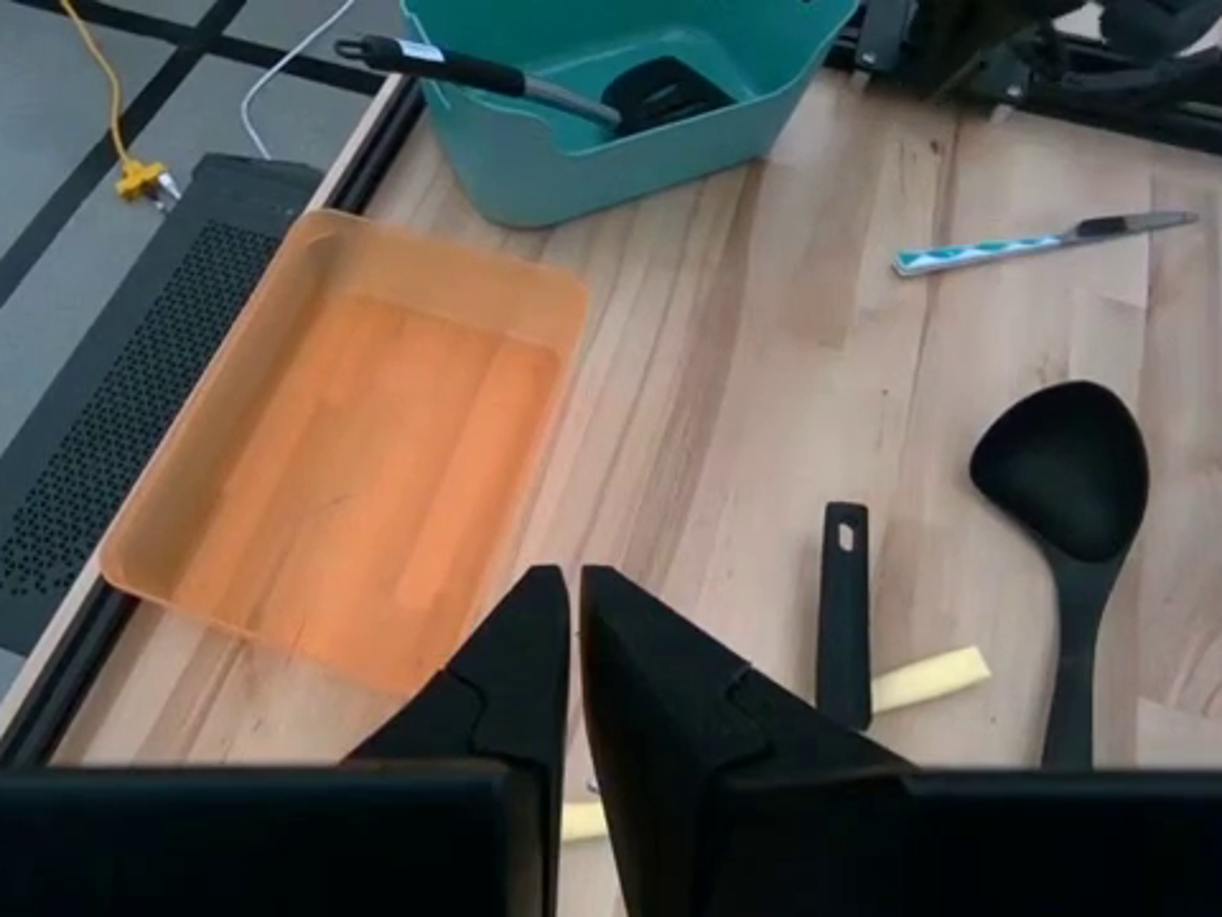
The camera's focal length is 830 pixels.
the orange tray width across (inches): 7.7
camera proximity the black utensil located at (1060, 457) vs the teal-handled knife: black utensil
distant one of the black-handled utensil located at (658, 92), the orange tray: black-handled utensil
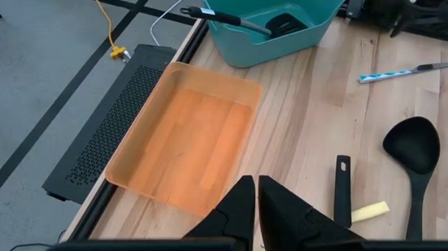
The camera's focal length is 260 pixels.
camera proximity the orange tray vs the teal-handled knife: orange tray
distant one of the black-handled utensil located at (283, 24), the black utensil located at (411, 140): black-handled utensil
